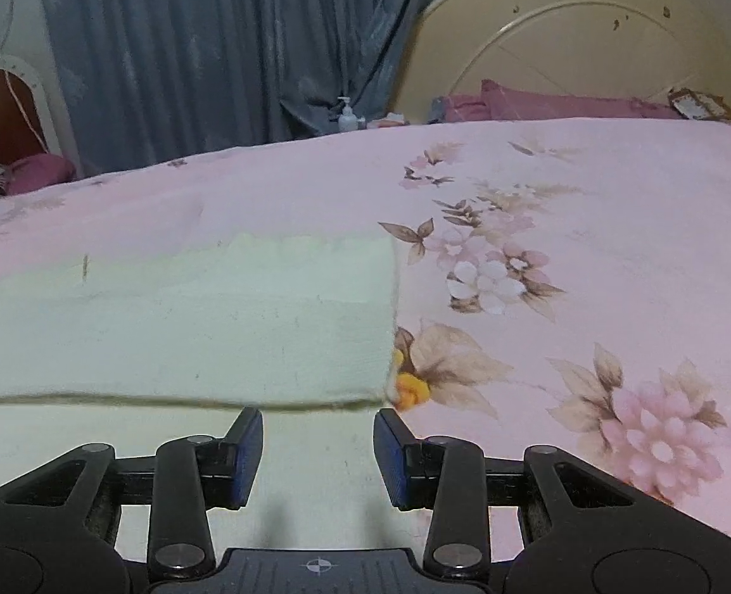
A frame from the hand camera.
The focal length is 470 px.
Q: i need the depth for the point at (70, 310)
(in mm) Tell me briefly.
A: The depth of the point at (70, 310) is 332 millimetres.
Q: Say how far the point at (88, 110) is from the point at (642, 436). (in mm) Answer in a sentence.
A: The point at (88, 110) and the point at (642, 436) sit about 1747 millimetres from each other.
Q: In this image, which is closer: the point at (151, 120) or the point at (642, 436)? Answer in a sentence.
A: Of the point at (151, 120) and the point at (642, 436), nearest the camera position is the point at (642, 436).
Q: For this photo, is the point at (640, 358) or the point at (375, 56) closer to the camera? Answer in a sentence.
A: Of the point at (640, 358) and the point at (375, 56), nearest the camera position is the point at (640, 358).
Q: What's the z-distance of the point at (88, 110) from the camera in mm? Answer in a sentence.
A: The point at (88, 110) appears at a camera distance of 1354 millimetres.
Q: How far off is the point at (42, 7) from whoever took this picture in mm? Answer in a sentence.
A: Along the camera's viewing axis, the point at (42, 7) is 1138 millimetres out.
Q: distance the point at (70, 310) and the point at (640, 358)
(in mm) Answer in a sentence.
A: The point at (640, 358) lies at a distance from the point at (70, 310) of about 428 millimetres.
